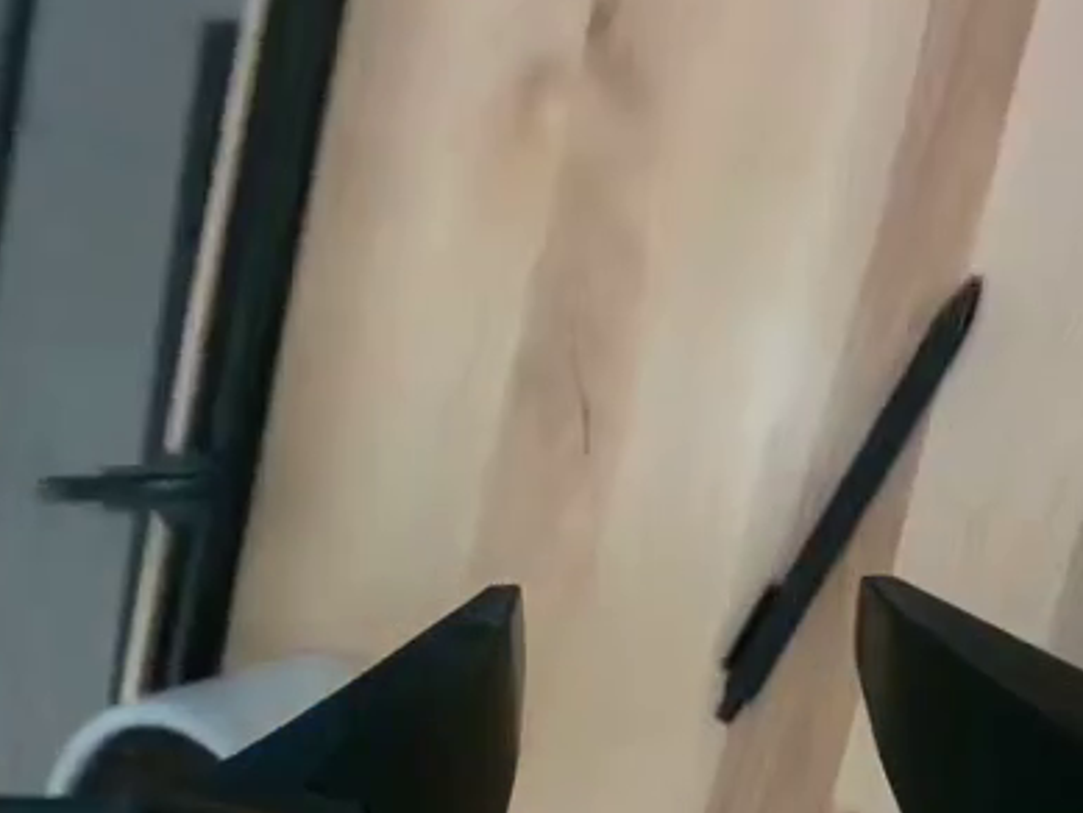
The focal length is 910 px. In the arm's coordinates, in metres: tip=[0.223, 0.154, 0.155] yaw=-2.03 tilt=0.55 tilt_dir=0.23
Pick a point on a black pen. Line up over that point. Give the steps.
Black pen: pixel (780, 608)
Going straight down, the gripper lands at: (844, 565)
Error right in the picture ~ -0.018 m
Error up in the picture ~ -0.012 m
Picture right, in the arm's axes = (cos(yaw), sin(yaw)) = (cos(-2.03), sin(-2.03)) = (-0.443, -0.896)
Picture up, in the arm's axes = (-sin(yaw), cos(yaw)) = (0.896, -0.443)
Move = error right * picture right + error up * picture up = -0.018 * (-0.443, -0.896) + (-0.012) * (0.896, -0.443) = (-0.003, 0.021) m
Target = tip + move = (0.223, 0.154) + (-0.003, 0.021) = (0.220, 0.175) m
Length of the move = sqrt((-0.003)**2 + 0.021**2) = 0.021 m
Lined up before moving (within 0.02 m)? 0.021 >= 0.02, so no
